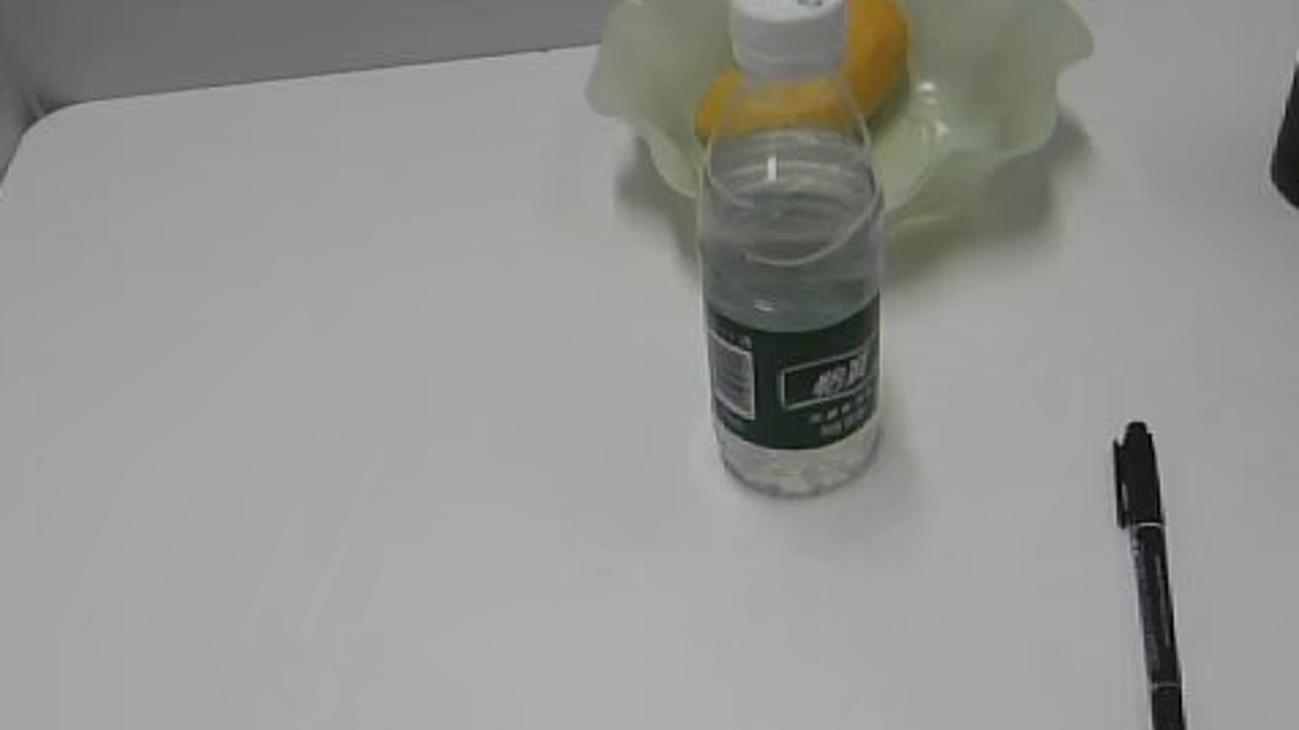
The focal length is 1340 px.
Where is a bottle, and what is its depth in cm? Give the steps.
Position in the image: (791, 211)
Edges: (701, 231), (880, 231)
Apparent size = 880 - 701 = 179 px
Physical size ≈ 5.5 cm
Depth = focal length * physical size / apparent size = 1340 * 5.5 / 179 = 41.2 cm
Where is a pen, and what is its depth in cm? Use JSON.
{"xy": [1134, 456], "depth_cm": 46.8}
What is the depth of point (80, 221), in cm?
61.6
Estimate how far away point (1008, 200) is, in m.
0.583
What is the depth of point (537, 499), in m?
0.484
